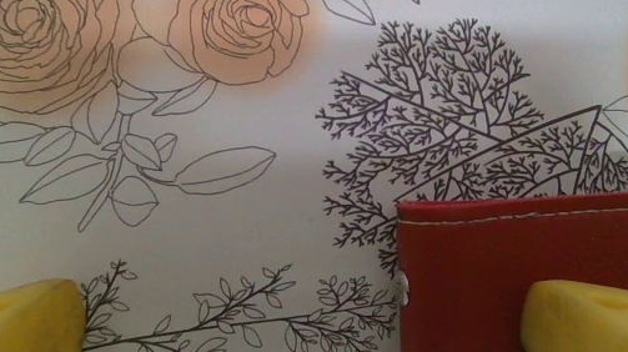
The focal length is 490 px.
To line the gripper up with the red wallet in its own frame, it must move 0.01 m up.
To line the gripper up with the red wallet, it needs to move 0.03 m right.
